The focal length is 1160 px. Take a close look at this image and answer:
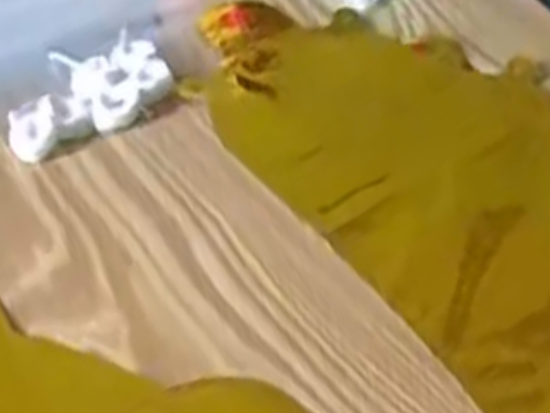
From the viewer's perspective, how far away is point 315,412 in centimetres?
42.6

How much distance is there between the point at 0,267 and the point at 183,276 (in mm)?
73

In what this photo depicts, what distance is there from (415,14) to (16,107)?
0.212 meters

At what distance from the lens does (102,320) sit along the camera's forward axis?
460 mm

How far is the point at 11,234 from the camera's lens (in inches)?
19.40

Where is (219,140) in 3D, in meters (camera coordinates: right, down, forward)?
(-0.026, -0.031, 0.540)

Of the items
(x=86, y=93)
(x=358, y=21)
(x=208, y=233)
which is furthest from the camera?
(x=358, y=21)

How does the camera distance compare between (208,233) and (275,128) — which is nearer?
(208,233)

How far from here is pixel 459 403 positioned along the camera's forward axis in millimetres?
429

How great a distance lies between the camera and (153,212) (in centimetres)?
50.2

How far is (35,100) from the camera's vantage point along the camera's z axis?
1.757 feet

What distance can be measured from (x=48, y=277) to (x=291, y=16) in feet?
0.668

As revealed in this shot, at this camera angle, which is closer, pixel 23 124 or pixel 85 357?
pixel 85 357

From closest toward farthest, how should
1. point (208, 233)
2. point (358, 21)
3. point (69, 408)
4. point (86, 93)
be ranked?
point (69, 408), point (208, 233), point (86, 93), point (358, 21)

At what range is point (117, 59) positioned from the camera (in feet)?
1.837

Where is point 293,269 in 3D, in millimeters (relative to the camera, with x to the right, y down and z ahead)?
(8, 26, 478)

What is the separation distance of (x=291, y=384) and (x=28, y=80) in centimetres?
21.3

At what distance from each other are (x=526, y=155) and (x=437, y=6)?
0.115m

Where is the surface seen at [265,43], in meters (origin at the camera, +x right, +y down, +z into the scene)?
(-0.004, -0.081, 0.585)

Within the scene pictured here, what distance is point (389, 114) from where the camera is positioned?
56.4 centimetres

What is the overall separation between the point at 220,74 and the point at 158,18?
0.054 metres

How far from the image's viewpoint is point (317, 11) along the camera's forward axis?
609 millimetres

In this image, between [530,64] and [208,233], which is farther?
[530,64]
